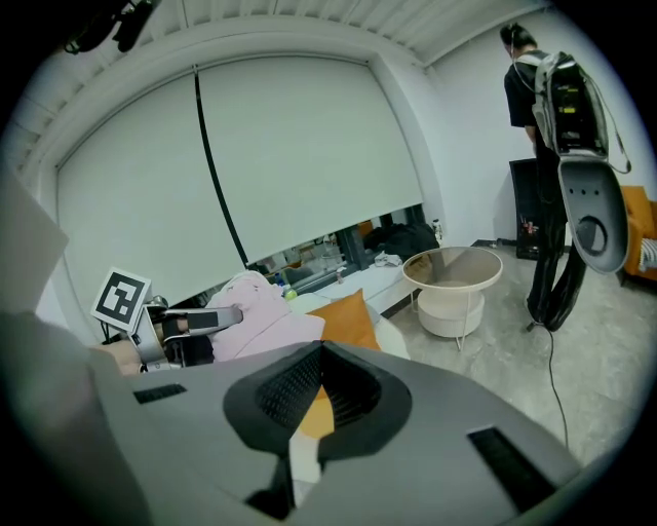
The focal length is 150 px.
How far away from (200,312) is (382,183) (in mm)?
1393

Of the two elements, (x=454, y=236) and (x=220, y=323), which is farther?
(x=454, y=236)

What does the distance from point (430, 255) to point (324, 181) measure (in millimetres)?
949

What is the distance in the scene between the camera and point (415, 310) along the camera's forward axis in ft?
3.63

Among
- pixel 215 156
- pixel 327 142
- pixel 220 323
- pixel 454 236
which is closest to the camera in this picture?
pixel 220 323

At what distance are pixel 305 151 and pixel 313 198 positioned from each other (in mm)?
344

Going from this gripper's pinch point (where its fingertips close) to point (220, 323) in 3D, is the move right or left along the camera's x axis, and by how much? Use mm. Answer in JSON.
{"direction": "left", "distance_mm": 134}

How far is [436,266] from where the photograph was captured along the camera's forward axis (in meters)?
1.01

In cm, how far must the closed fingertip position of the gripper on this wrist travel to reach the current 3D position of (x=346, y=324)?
51.0

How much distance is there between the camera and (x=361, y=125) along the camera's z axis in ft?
3.38

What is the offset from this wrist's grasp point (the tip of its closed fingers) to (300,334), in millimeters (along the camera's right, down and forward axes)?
(-32, 51, 109)

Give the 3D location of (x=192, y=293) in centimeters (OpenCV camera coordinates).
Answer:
(-84.4, 18.5, 78.9)

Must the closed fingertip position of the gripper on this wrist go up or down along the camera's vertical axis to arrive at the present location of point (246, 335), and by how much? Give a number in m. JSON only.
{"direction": "down", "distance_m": 0.042}

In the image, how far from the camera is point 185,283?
76.5cm

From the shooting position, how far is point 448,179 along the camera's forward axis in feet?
3.94

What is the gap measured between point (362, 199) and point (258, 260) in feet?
2.86

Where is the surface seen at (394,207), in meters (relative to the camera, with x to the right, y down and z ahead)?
(0.594, -0.496, 1.245)

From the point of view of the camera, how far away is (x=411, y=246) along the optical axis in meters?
1.13

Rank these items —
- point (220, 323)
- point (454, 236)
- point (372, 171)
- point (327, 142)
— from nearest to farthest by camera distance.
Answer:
point (220, 323) → point (327, 142) → point (372, 171) → point (454, 236)

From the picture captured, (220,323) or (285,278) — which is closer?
(220,323)

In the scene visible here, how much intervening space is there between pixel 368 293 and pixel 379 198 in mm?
760

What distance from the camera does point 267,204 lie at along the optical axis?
2.935 ft

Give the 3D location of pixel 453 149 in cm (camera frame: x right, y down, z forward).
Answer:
(142.3, -128.7, 121.3)

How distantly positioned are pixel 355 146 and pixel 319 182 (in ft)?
1.51

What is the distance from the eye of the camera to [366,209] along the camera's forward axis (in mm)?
1147

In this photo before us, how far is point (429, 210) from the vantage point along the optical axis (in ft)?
4.43

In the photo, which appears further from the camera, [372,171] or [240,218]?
[372,171]
